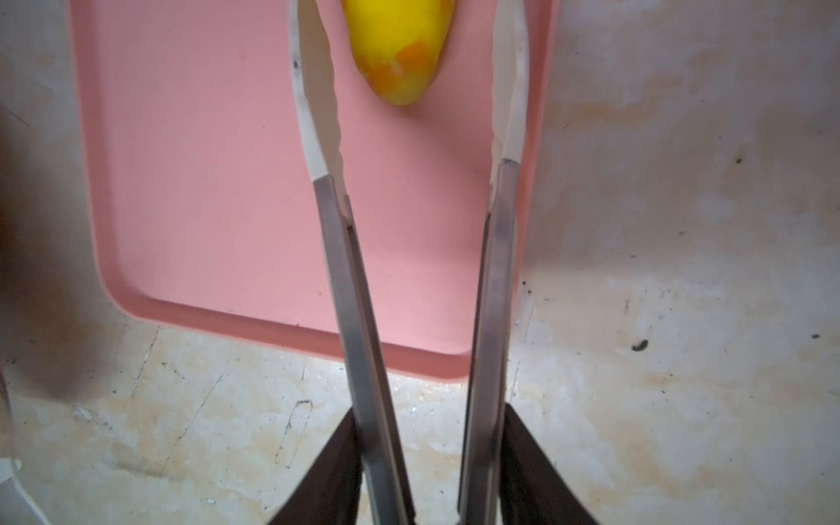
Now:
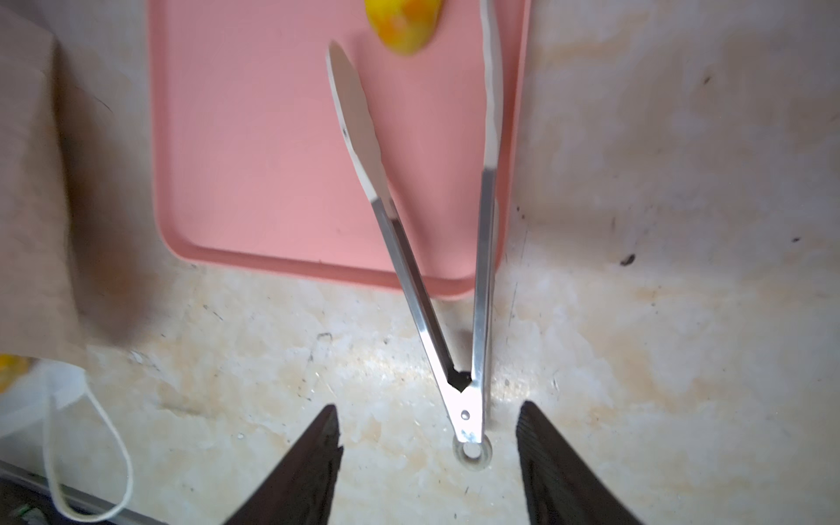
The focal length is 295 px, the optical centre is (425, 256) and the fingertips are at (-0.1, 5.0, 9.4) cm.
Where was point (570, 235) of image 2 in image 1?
[579, 315]
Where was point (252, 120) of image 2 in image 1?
[211, 157]
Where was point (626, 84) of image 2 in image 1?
[651, 156]
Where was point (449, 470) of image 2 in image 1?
out of view
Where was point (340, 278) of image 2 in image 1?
[317, 350]
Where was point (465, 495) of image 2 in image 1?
out of view
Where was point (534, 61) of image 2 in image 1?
[550, 119]
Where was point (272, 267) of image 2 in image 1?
[238, 332]
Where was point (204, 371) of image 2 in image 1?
[166, 432]
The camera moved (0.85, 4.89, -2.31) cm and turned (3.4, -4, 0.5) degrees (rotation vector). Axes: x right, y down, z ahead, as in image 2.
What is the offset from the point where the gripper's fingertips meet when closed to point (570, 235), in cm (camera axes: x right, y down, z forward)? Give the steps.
Same point in image 1: (579, 315)
Lens distortion: small
With the camera's turn undone = (579, 315) rotated by (-3.4, 4, -0.5) degrees = (609, 335)
Disparity in y = 335 - 235 = 100 px
Pixels from centre = 335 - 256 = 79 px
Depth = (focal length * move down - pixels from centre * move ahead) / disparity = (295 * 4.89 - 79 * (-2.31)) / 100 = (1442.55 - (-182.49)) / 100 = 1625.04 / 100 = 16.3 cm
Right of the camera = (x - centre x) * depth / focal length = (570 - 425) * 16.3 / 295 = 8.0 cm
Down from the camera = (y - centre y) * depth / focal length = (235 - 256) * 16.3 / 295 = -1.2 cm
Offset = (right, down, depth) - fingertips = (8.0, -1.2, 16.3) - (-0.1, 5.0, 9.4) = (8.1, -6.2, 6.9) cm
Is that point where the fingertips would close? no
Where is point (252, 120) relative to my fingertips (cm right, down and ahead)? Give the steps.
Same point in image 1: (211, 157)
Lens distortion: small
With the camera's turn undone = (211, 157) rotated by (-3.4, 4, -0.5) degrees = (244, 182)
Disparity in y = 182 - 120 = 62 px
Pixels from centre = 182 - 256 = -74 px
Depth = (focal length * move down - pixels from centre * move ahead) / disparity = (295 * 4.89 - (-74) * (-2.31)) / 62 = (1442.55 - 170.94) / 62 = 1271.61 / 62 = 20.5 cm
Right of the camera: about -12.1 cm
Down from the camera: about -8.9 cm
Offset = (right, down, depth) - fingertips = (-12.1, -8.9, 20.5) - (-0.1, 5.0, 9.4) = (-12.0, -13.9, 11.1) cm
Is that point where the fingertips would close? no
